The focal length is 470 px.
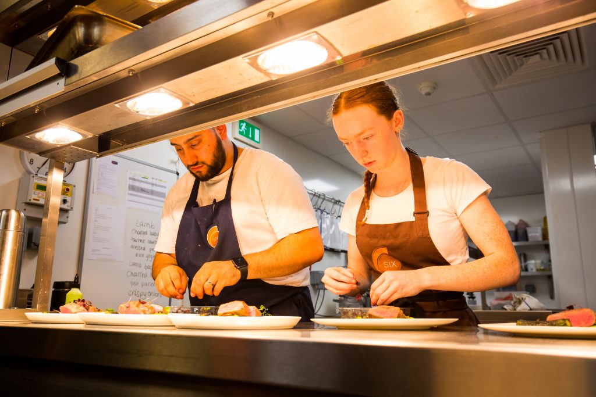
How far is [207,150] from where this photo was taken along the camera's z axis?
2.17 metres

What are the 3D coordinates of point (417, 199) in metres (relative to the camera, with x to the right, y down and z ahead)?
(0.44, 0.00, 1.74)

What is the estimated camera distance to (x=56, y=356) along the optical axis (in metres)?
1.15

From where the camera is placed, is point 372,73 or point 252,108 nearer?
point 372,73

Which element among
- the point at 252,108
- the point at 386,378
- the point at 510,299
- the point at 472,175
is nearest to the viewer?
the point at 386,378

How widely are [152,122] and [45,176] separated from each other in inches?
62.5

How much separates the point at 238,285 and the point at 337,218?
4074 mm

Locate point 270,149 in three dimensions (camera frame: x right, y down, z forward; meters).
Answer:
(-0.29, -0.51, 4.93)

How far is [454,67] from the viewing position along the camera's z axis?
147 inches

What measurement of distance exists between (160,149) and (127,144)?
81.1 inches

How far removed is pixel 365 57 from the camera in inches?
45.8

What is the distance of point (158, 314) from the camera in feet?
4.14

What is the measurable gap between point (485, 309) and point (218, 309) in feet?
15.6

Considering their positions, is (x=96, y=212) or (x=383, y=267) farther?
(x=96, y=212)

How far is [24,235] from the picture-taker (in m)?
1.88

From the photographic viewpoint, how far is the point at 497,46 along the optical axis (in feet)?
3.35

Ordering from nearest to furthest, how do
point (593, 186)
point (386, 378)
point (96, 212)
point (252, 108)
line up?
point (386, 378) < point (252, 108) < point (96, 212) < point (593, 186)

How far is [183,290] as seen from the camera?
1.91 meters

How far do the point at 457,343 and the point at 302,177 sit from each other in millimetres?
4701

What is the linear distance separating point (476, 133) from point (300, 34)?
14.9 feet

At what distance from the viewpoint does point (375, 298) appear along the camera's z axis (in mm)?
1332

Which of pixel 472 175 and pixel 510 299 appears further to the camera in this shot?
pixel 510 299

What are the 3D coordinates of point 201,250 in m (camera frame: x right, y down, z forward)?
(-0.44, 0.24, 2.17)
